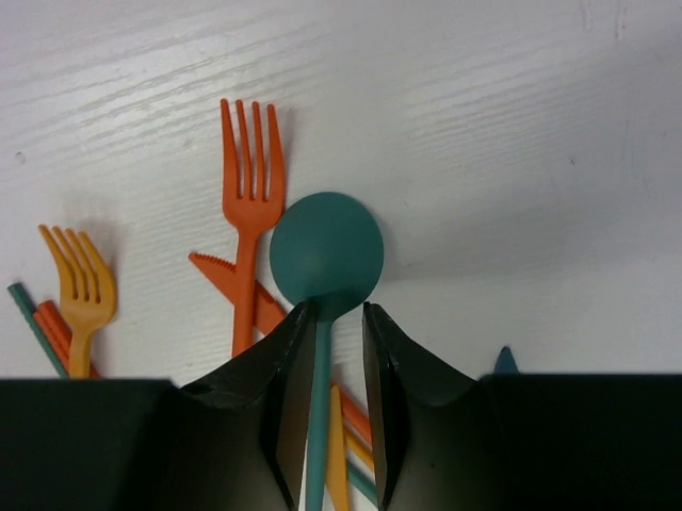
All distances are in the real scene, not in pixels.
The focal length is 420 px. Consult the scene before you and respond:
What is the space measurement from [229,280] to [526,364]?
125mm

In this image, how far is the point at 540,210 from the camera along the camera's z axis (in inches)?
5.93

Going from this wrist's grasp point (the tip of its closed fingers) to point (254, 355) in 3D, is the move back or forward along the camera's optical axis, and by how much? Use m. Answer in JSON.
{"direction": "back", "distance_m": 0.055}

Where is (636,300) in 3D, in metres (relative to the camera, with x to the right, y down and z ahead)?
(0.115, 0.018, 0.160)

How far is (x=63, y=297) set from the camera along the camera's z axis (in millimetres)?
170

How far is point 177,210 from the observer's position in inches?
6.23

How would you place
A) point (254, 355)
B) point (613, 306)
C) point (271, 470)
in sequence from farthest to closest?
point (613, 306)
point (254, 355)
point (271, 470)

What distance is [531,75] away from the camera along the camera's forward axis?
0.137 m

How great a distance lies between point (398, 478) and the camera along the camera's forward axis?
0.244 ft

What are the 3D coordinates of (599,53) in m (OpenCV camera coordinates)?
(0.085, -0.065, 0.134)

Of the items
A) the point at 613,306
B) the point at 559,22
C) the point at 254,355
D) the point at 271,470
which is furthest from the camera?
the point at 613,306

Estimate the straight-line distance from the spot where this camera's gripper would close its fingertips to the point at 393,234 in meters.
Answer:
0.036

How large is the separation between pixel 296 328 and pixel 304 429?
3.4cm

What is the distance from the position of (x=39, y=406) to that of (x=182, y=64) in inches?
5.37

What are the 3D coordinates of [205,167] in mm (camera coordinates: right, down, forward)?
(-48, -31, 153)

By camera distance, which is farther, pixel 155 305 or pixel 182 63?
pixel 155 305

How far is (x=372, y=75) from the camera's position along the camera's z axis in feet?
0.458

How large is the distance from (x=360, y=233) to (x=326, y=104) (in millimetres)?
46

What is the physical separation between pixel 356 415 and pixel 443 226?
0.294ft

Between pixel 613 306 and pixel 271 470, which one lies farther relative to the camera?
pixel 613 306

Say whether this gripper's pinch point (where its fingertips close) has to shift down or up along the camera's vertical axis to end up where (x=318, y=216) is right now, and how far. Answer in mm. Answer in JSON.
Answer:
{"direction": "up", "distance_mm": 34}

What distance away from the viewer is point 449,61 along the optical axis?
13.7 cm

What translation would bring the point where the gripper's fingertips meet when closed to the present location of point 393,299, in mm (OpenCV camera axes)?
(22, -3, 16)

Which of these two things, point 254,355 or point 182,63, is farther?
point 182,63

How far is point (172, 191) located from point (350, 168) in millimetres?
67

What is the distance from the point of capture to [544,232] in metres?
0.153

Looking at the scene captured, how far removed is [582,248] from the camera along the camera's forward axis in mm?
154
